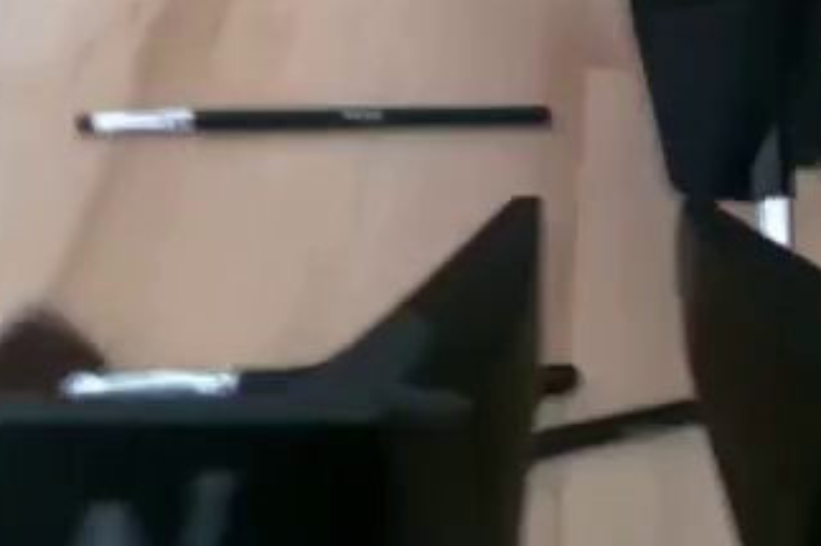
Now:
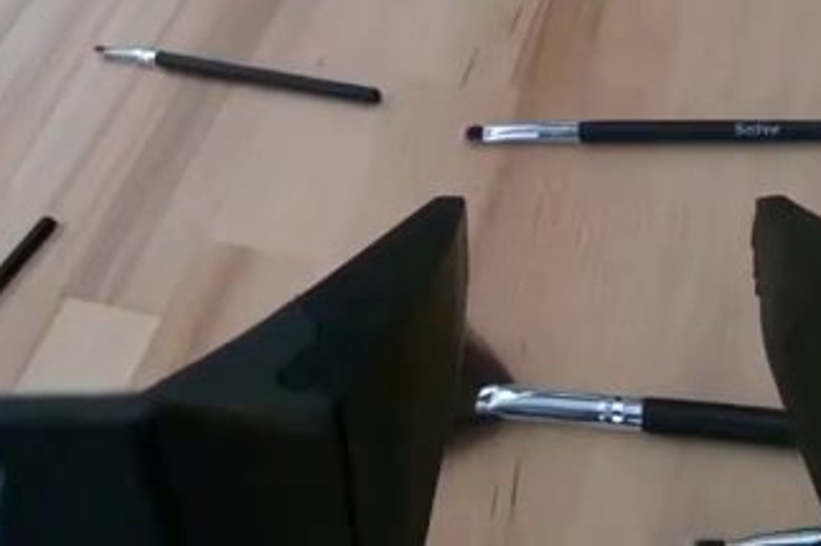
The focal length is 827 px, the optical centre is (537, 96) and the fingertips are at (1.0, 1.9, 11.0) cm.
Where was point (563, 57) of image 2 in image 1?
[182, 46]
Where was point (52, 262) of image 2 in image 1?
out of view
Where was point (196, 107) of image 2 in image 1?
out of view
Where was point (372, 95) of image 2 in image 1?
out of view
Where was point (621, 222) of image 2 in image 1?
[230, 205]
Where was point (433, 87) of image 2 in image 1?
[41, 76]
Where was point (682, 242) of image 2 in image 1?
[288, 222]
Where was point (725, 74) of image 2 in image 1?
[336, 64]
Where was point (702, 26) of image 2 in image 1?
[320, 19]
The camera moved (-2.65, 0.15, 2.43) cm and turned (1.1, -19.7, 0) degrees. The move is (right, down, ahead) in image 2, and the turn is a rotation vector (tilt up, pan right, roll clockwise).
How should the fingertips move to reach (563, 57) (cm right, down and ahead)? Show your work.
Match in image 1: (182, 46)
Lens distortion: small
Corrected for the turn = (182, 46) rotated by (-1.1, 19.7, 0) degrees = (486, 65)
Parallax in x = 486 - 563 = -77 px
Pixels from centre = 486 - 537 = -51 px
Depth = (focal length × move right - pixels from centre × move ahead) / parallax = (827 × (-2.65) - (-51) × 2.43) / (-77) = (-2191.55 - (-123.93)) / (-77) = -2067.62 / (-77) = 26.9 cm
Right of the camera = (x - centre x) × depth / focal length = (563 - 537) × 26.9 / 827 = 0.8 cm
Down from the camera = (y - centre y) × depth / focal length = (57 - 96) × 26.9 / 827 = -1.3 cm
Offset = (right, down, depth) - fingertips = (0.8, -1.3, 26.9) - (1.0, 1.9, 11.0) = (-0.2, -3.2, 15.9) cm
Would closing now pinch that exact spot? no
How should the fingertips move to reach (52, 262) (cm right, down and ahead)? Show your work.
Match in image 1: out of view, so can't triangulate
Depth by eye ≈ 27.7 cm
Right of the camera ≈ -16.4 cm
Down from the camera ≈ 5.6 cm
Offset = (right, down, depth) - fingertips = (-16.4, 5.6, 27.7) - (1.0, 1.9, 11.0) = (-17.4, 3.7, 16.7) cm
Would closing now pinch that exact spot? no
